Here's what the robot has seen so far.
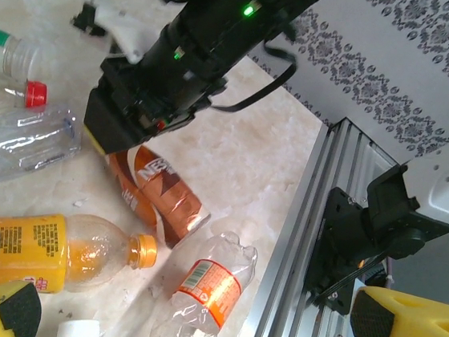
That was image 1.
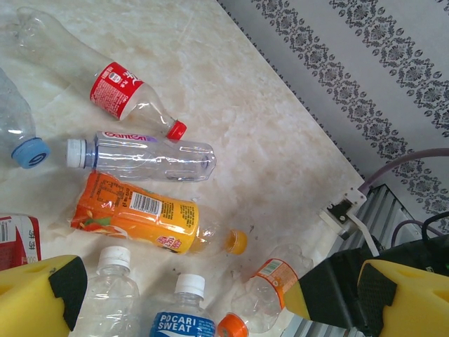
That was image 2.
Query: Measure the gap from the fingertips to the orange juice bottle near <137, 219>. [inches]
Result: 8.0
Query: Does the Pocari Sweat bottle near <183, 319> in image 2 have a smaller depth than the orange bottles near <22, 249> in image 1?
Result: no
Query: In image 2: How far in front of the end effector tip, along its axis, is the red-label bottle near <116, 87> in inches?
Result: 11.1
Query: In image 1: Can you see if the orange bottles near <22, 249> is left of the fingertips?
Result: yes
